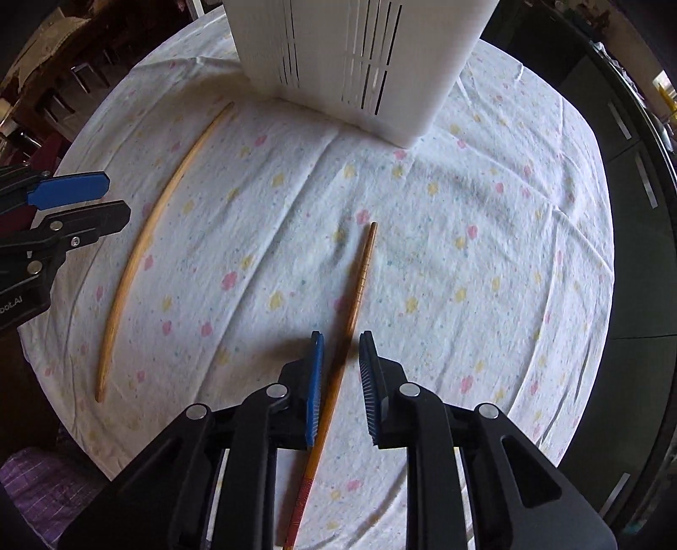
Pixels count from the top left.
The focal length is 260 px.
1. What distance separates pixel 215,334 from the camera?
Its depth is about 0.128 m.
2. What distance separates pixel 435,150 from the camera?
Its depth is about 0.150 m.
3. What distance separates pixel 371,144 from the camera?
Its depth is about 0.147 m.
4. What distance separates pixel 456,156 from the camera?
Its depth is about 0.150 m.
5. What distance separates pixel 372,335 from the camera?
Its depth is about 0.132 m.
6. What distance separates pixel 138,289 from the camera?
Its depth is about 0.130 m.
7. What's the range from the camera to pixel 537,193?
About 0.150 m from the camera.
